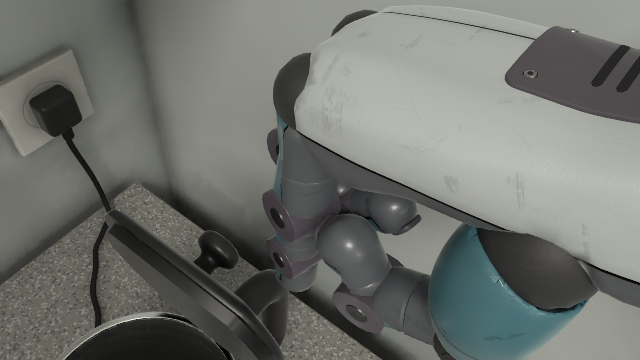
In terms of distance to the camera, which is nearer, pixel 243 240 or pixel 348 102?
pixel 348 102

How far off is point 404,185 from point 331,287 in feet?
1.726

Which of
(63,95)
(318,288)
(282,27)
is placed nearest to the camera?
(282,27)

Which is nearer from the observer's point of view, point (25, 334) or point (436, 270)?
point (436, 270)

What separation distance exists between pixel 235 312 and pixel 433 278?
0.102 metres

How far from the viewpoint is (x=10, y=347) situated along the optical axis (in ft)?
1.612

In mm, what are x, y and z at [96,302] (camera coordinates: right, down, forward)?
(-239, 131, 523)

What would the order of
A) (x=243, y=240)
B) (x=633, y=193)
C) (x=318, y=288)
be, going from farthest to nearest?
(x=243, y=240) → (x=318, y=288) → (x=633, y=193)

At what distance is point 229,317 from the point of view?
20.9cm

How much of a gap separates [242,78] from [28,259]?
1.118 feet

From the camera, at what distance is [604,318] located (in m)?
0.378

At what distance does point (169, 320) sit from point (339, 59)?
247mm

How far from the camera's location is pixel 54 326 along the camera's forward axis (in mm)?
509

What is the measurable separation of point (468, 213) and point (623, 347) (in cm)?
36.3

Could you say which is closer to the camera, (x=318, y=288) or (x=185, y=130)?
(x=185, y=130)

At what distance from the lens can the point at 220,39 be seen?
1.472 feet

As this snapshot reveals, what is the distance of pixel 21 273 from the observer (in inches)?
21.31

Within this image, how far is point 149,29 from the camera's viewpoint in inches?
20.05

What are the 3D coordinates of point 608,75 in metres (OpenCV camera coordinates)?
(0.062, -0.023, 0.105)

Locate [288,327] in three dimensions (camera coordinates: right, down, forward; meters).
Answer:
(-0.034, 0.160, 0.531)

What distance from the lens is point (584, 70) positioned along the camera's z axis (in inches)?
4.25

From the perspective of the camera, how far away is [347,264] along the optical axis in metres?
0.169

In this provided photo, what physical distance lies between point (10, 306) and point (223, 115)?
0.990 feet
